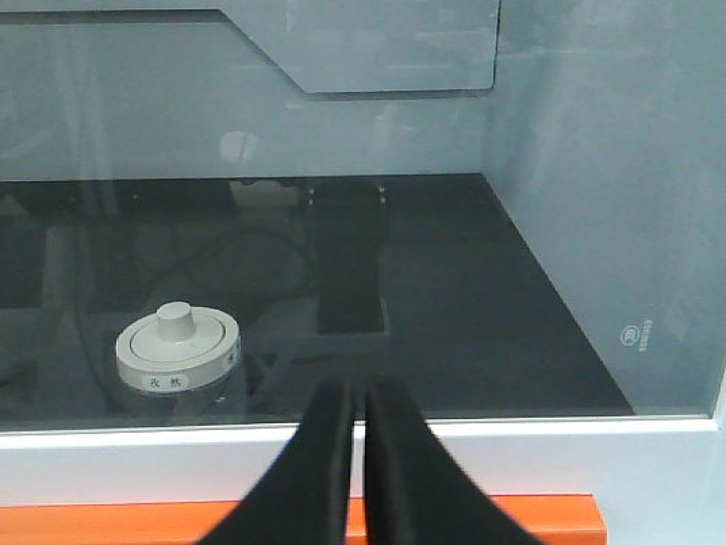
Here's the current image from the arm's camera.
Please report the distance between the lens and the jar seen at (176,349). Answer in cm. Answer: Close to 43.8 cm.
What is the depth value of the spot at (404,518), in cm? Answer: The spot at (404,518) sits about 7.5 cm away.
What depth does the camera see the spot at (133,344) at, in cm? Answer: Close to 44.6 cm.
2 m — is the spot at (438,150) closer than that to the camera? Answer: Yes
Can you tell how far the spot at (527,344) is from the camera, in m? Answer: Maybe 0.492 m.
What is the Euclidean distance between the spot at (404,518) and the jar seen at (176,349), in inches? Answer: Around 15.2 in, point to point.
